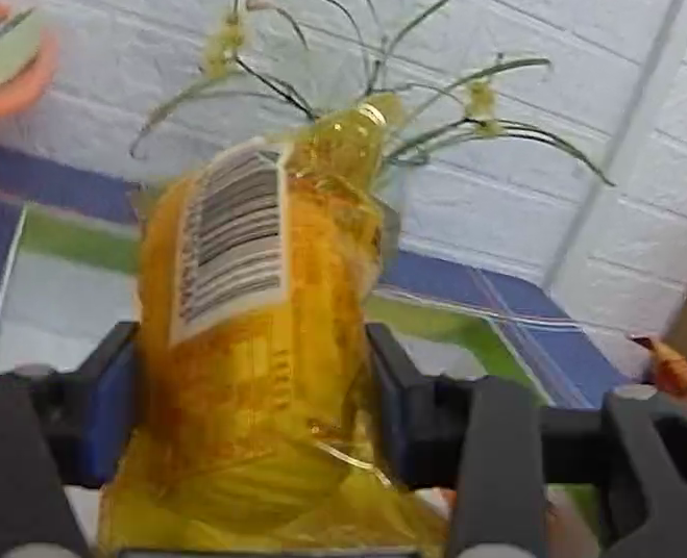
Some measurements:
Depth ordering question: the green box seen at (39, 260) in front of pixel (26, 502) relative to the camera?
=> no
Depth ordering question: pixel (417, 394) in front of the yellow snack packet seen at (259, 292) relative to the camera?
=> yes
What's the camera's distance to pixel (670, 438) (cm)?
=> 9.3 cm
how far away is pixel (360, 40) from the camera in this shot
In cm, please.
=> 59.8 cm
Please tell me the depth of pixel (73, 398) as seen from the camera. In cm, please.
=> 10.4 cm
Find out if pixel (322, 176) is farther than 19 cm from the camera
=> no
